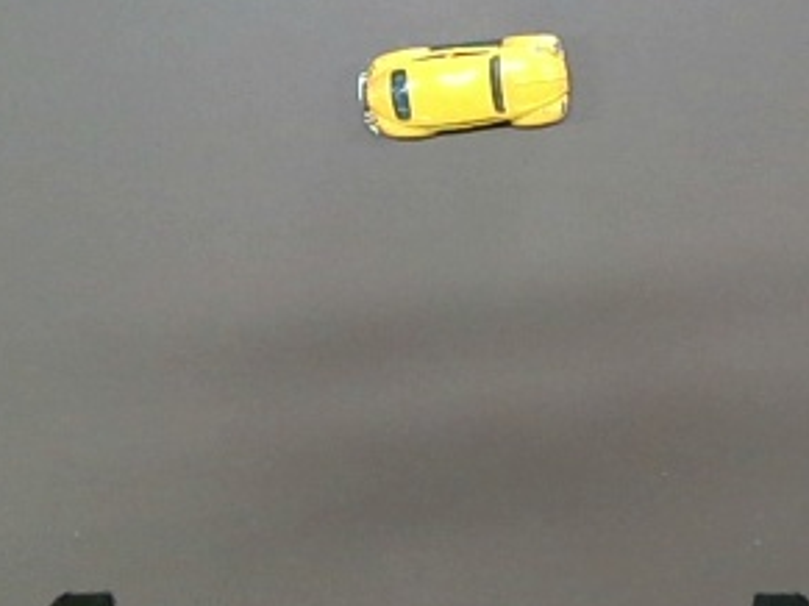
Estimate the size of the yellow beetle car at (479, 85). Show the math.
Physical size ≈ 10.9 cm
Edges: (359, 96), (567, 77)
Size in the image = √((567 - 359)² + (96 - 77)²) = 209 px
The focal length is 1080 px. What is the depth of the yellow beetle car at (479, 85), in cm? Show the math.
Distance from the camera = focal length × physical size / size in the image = 1080 × 10.9 / 209 = 56.3 cm
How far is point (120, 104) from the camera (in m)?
0.58
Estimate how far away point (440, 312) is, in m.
0.60
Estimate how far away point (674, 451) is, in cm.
61.2
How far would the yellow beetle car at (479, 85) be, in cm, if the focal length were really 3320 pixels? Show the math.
Distance from the camera = focal length × physical size / size in the image = 3320 × 10.9 / 209 = 173.1 cm
